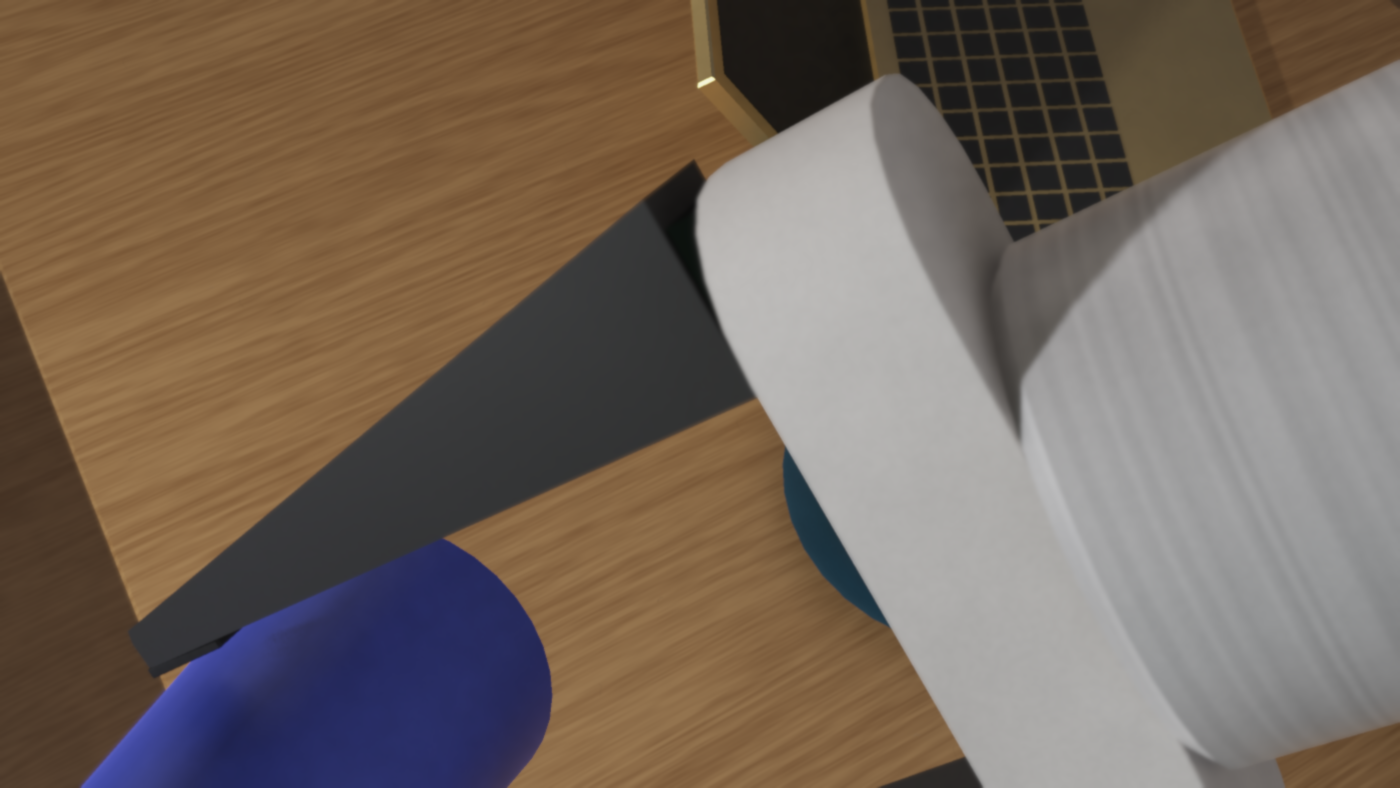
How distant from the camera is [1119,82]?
780mm

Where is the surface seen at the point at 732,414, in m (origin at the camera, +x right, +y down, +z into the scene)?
(0.016, 0.010, 0.683)

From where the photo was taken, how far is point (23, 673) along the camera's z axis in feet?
4.839

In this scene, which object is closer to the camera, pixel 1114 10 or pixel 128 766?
pixel 128 766

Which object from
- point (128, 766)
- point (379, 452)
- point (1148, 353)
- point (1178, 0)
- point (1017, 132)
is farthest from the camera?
point (1178, 0)

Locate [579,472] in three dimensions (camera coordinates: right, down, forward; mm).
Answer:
(-16, 11, 195)

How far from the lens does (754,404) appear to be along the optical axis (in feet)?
2.252

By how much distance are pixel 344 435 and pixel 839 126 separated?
54.3 centimetres

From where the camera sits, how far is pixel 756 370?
164 mm

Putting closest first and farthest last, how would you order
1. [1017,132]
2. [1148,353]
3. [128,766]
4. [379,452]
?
[1148,353] → [379,452] → [128,766] → [1017,132]

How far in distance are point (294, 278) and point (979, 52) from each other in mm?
388

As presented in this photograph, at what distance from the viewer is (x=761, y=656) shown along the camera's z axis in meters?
0.622

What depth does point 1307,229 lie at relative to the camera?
14.7 centimetres

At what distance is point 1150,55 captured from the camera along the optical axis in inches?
31.11

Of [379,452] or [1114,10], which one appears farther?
[1114,10]

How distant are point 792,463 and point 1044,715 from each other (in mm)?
481

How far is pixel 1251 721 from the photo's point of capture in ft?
0.515

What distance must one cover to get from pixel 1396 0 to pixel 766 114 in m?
1.756

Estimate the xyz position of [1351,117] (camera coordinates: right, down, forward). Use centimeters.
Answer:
(7.0, -3.0, 15.4)

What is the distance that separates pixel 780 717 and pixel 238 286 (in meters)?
0.345

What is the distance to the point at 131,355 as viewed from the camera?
69.4 cm

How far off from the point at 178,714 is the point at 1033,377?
0.156 meters
